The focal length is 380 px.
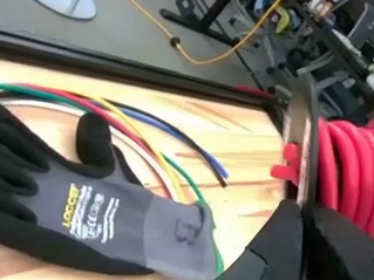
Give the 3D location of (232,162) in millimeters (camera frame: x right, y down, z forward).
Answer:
(60, 29, 489)

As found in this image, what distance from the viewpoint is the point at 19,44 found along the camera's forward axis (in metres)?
0.369

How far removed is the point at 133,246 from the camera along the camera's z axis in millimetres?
299

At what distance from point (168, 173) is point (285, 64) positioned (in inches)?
128.08

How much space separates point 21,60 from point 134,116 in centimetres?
11.3

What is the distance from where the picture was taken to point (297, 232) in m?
0.076

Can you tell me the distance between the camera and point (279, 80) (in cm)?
340.7

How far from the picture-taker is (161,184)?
379 millimetres

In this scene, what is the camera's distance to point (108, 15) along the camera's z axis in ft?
7.908

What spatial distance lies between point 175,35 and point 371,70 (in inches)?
60.27

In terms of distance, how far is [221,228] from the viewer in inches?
15.41

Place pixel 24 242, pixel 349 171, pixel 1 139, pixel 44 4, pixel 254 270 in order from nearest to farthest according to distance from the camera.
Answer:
pixel 254 270 → pixel 349 171 → pixel 24 242 → pixel 1 139 → pixel 44 4

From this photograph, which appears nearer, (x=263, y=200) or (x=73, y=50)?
(x=73, y=50)

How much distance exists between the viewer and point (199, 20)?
3286mm

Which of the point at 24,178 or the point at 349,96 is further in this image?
the point at 349,96

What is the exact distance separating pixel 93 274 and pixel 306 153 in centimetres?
22.6

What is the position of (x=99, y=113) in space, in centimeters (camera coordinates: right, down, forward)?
(-8.1, -2.5, 38.6)

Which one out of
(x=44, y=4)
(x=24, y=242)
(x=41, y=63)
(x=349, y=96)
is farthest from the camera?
(x=349, y=96)

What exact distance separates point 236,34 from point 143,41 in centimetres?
134.2

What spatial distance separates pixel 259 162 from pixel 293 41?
319.7cm

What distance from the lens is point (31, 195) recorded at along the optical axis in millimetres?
276

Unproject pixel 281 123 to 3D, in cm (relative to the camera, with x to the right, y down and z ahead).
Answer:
(16.7, -2.9, 64.9)

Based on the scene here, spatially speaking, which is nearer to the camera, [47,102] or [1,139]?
[1,139]
